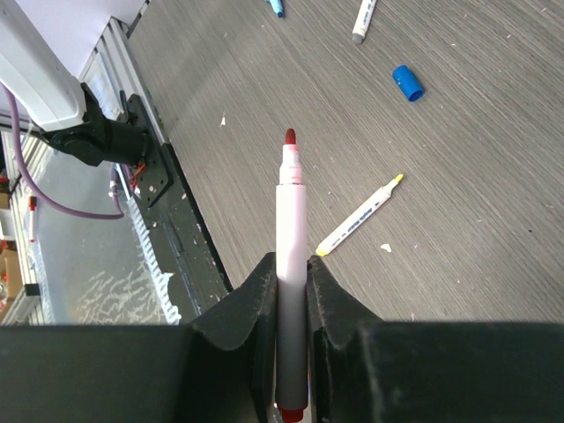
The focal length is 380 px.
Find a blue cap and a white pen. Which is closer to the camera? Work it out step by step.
Blue cap: at (403, 75), depth ≈ 33.4 cm
White pen: at (291, 251), depth ≈ 11.1 cm
Depths: 11.1 < 33.4
Answer: white pen
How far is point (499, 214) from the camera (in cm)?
29.2
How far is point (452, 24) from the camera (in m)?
0.327
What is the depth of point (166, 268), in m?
0.540
